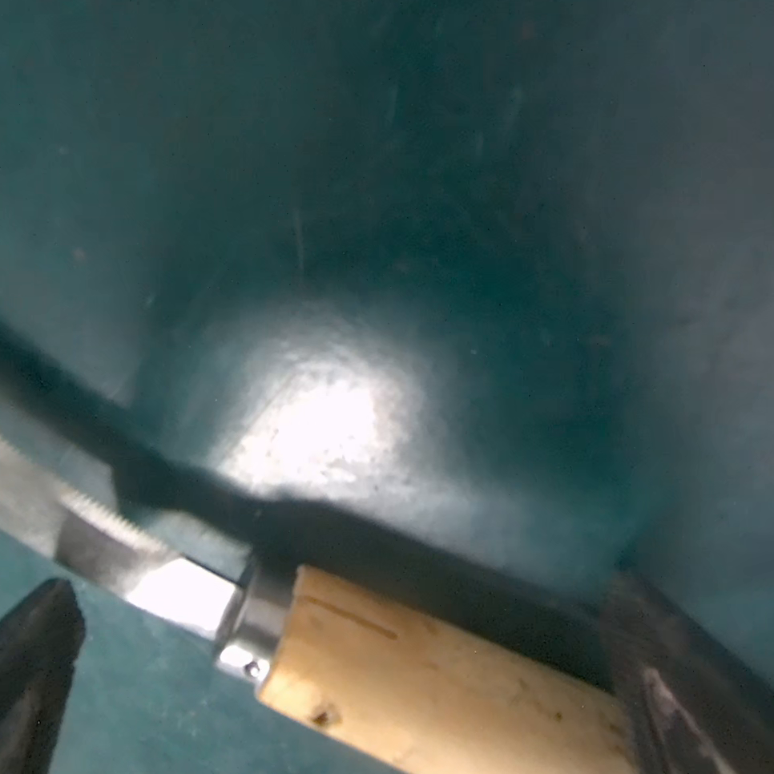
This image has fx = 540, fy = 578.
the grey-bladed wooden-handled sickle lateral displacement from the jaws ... right: 25 mm
